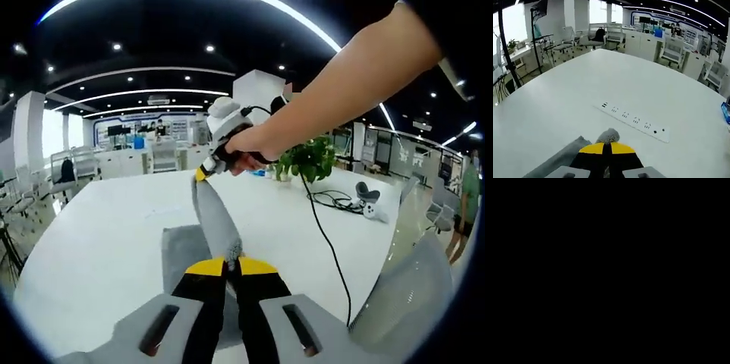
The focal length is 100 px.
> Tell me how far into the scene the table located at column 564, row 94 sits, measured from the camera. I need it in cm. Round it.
41 cm
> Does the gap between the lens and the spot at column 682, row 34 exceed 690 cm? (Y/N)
N
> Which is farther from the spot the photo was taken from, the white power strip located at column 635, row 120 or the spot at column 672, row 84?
the spot at column 672, row 84
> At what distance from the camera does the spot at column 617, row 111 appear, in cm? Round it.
35 cm
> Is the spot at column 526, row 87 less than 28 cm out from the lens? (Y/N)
N
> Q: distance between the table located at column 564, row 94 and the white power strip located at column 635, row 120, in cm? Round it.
30 cm
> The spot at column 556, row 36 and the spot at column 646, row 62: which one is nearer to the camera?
the spot at column 646, row 62
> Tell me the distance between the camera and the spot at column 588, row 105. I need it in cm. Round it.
37 cm
